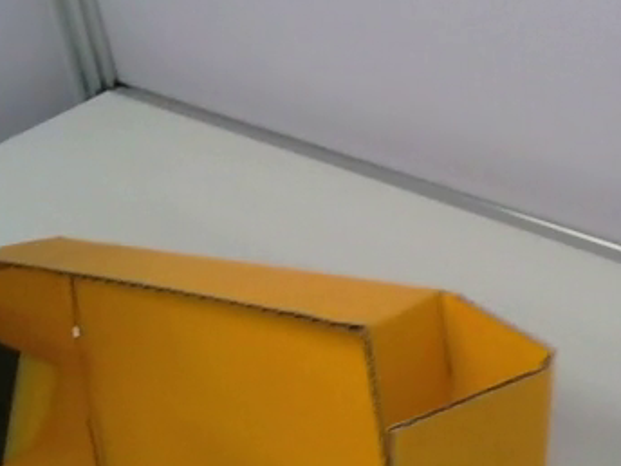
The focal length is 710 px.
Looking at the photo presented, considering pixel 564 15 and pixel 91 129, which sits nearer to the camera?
pixel 564 15

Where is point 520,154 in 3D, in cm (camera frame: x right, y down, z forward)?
(16.9, -6.3, 56.4)

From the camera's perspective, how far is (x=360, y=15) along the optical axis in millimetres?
597

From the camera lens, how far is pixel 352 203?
607 millimetres

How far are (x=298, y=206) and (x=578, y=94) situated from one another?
0.785 ft

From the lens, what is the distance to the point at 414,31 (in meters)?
0.572

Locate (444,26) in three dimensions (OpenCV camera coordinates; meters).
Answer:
(0.104, -0.158, 0.552)

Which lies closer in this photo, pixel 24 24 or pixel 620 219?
pixel 620 219

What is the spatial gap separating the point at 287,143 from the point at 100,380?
48.1cm

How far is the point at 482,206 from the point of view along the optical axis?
59.6cm

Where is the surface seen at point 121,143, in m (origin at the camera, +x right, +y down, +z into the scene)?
(-0.183, -0.086, 0.713)

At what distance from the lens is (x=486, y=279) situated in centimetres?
51.6

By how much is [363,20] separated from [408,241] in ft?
0.614

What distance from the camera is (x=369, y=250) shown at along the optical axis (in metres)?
0.552

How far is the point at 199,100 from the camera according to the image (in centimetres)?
77.8

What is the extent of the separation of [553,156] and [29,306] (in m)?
0.432

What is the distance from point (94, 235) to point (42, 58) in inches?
11.33

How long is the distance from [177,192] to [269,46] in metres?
0.164

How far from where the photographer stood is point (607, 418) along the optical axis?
0.404 m

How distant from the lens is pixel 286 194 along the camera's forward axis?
2.052ft

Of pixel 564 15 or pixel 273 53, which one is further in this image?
pixel 273 53
